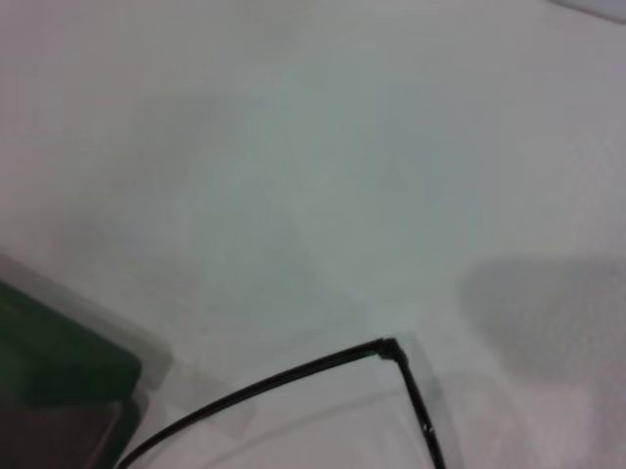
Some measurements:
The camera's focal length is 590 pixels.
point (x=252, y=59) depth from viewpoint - 34.3 cm
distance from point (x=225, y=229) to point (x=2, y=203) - 13.2 cm
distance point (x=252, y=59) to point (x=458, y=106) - 12.1 cm
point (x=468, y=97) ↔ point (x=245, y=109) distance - 12.0 cm
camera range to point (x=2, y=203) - 33.2 cm
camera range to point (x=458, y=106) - 30.9 cm
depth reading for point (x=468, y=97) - 31.1 cm
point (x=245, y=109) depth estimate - 33.0 cm
